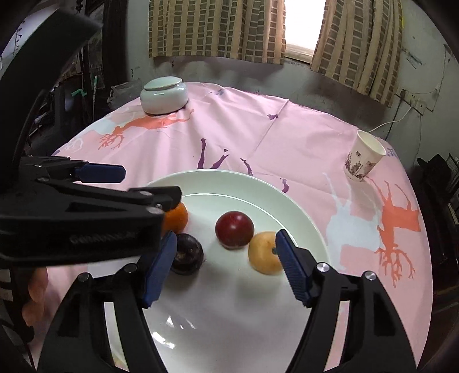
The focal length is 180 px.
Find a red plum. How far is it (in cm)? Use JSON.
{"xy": [234, 229], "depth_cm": 16.6}
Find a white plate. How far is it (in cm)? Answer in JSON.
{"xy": [229, 316], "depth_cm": 13.9}
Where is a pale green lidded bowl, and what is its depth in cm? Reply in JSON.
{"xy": [164, 96], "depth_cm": 38.5}
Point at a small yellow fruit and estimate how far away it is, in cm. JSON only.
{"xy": [264, 252], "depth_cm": 15.9}
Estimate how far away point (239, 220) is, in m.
0.17
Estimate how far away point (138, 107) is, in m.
0.45
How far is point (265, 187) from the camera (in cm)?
21.7
